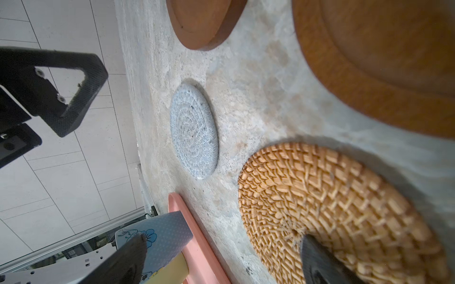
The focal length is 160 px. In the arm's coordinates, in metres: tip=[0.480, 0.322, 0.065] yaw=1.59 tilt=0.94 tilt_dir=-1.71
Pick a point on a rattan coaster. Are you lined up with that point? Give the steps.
Rattan coaster: pixel (307, 190)
Going straight down, the gripper lands at: (262, 213)
Error right in the image: about 0.028 m
Error up in the image: about 0.032 m
Image right, in the arm's axes = (cos(yaw), sin(yaw)) = (cos(1.59), sin(1.59)) = (-0.019, 1.000)
Image up, in the arm's axes = (-sin(yaw), cos(yaw)) = (-1.000, -0.019)
Move = error right * image right + error up * image up = 0.028 * (-0.019, 1.000) + 0.032 * (-1.000, -0.019) = (-0.033, 0.027) m
Goal = tip + move = (0.480, 0.322) + (-0.033, 0.027) = (0.447, 0.349) m
Distance to move = sqrt((-0.033)^2 + 0.027^2) = 0.043 m
Lined up (within 0.02 m)? 0.043 >= 0.02, so no
